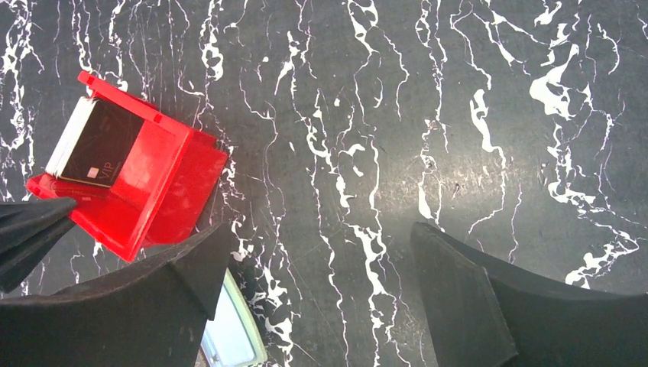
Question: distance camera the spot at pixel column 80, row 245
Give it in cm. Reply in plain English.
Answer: Measured from the camera, the spot at pixel column 80, row 245 is 39.3cm away.

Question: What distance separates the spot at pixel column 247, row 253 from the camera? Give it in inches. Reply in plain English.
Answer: In camera coordinates, the spot at pixel column 247, row 253 has a depth of 12.9in.

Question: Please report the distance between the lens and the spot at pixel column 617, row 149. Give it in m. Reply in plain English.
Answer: From where the picture was taken, the spot at pixel column 617, row 149 is about 0.243m away.

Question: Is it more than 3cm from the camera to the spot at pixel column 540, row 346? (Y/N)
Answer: Y

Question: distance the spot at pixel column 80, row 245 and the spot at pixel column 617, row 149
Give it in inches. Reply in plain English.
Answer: The actual distance between the spot at pixel column 80, row 245 and the spot at pixel column 617, row 149 is close to 21.3in.

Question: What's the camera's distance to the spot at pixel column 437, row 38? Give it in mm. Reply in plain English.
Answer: Relative to the camera, the spot at pixel column 437, row 38 sits at a depth of 287mm.

